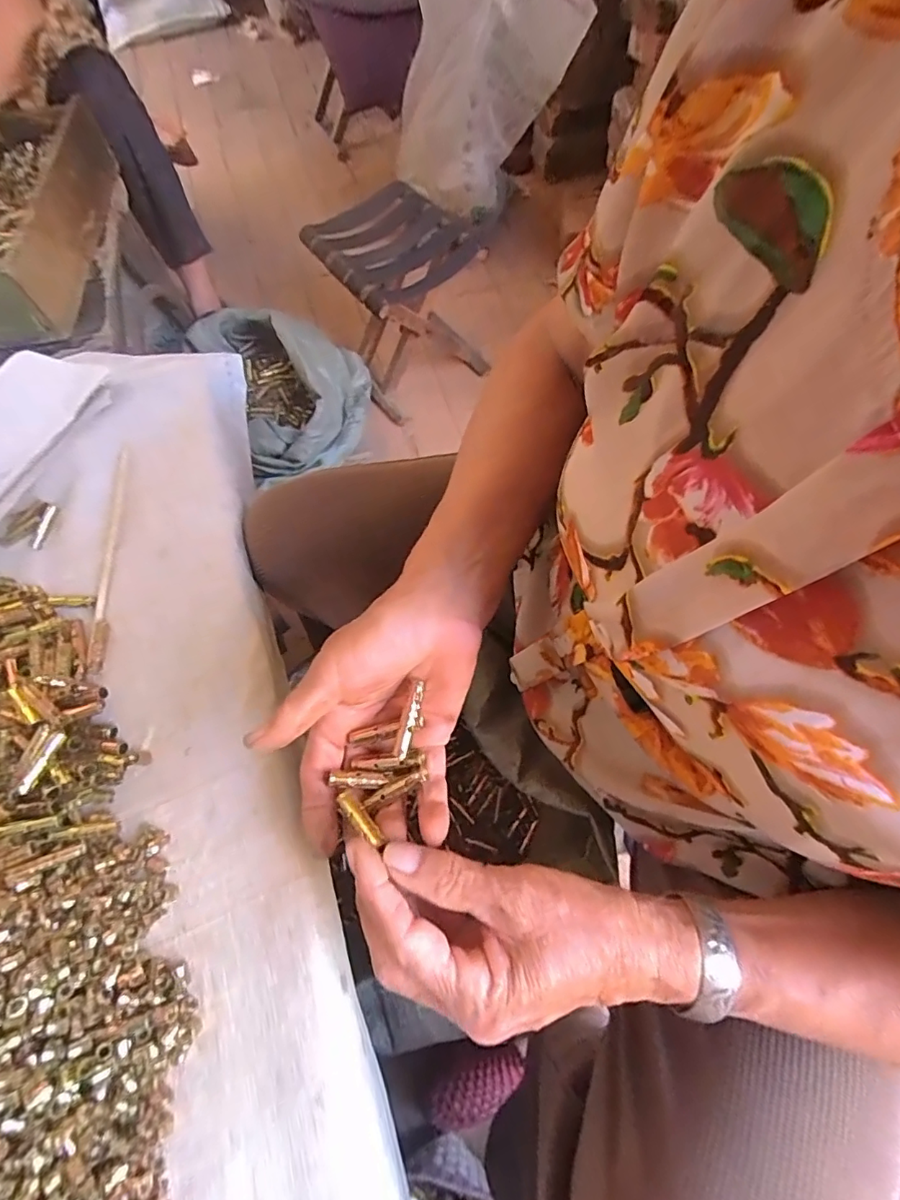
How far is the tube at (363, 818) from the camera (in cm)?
26.9
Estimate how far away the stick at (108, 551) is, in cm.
42.3
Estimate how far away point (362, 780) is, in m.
0.287
